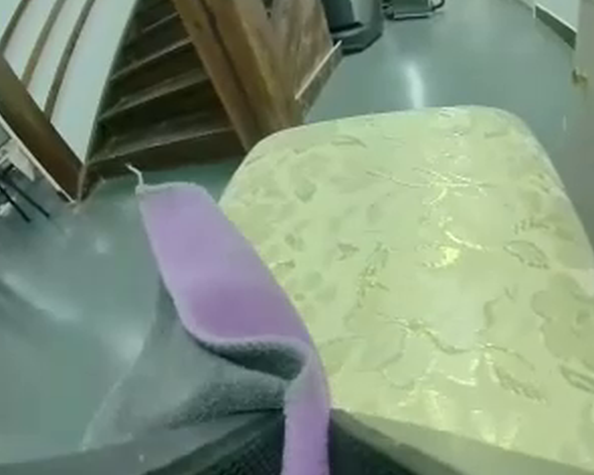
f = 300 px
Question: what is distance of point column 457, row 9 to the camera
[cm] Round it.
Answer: 208

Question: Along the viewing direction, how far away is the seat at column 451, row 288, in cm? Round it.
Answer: 13

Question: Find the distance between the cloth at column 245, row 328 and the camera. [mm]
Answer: 111

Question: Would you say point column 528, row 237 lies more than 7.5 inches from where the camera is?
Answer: no

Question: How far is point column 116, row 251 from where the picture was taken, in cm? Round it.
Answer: 111

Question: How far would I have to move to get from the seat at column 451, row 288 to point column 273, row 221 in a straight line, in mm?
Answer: 115

